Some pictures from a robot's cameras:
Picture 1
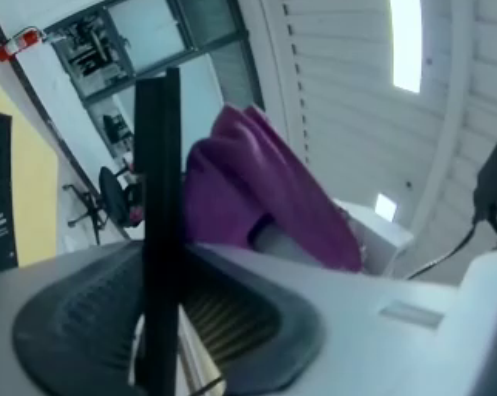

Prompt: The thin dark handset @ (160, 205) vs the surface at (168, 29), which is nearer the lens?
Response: The thin dark handset @ (160, 205)

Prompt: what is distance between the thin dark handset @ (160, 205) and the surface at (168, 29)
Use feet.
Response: 8.8 ft

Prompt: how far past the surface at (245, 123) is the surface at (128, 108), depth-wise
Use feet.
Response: 6.8 ft

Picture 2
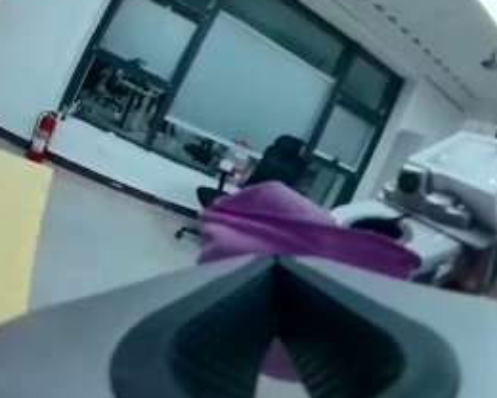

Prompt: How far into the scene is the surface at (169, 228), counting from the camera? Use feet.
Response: 8.1 ft

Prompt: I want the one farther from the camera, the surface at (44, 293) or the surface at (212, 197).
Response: The surface at (212, 197)

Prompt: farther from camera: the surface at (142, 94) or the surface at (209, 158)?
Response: The surface at (209, 158)

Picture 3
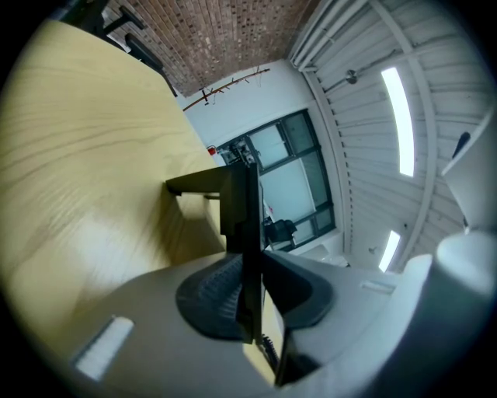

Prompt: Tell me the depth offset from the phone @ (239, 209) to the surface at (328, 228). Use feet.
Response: 10.3 ft

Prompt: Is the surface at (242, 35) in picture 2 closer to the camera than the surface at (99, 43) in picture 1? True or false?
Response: False

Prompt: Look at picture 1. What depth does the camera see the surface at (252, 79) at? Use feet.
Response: 9.5 ft

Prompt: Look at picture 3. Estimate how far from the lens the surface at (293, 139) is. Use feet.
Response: 7.8 ft

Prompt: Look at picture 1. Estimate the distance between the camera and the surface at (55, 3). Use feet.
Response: 3.4 ft

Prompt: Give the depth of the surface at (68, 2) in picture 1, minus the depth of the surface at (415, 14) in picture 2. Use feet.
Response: -3.7 ft

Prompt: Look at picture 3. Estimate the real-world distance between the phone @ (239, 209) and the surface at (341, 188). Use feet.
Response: 10.4 ft

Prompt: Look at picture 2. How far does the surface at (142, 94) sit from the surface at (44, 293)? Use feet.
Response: 6.5 ft

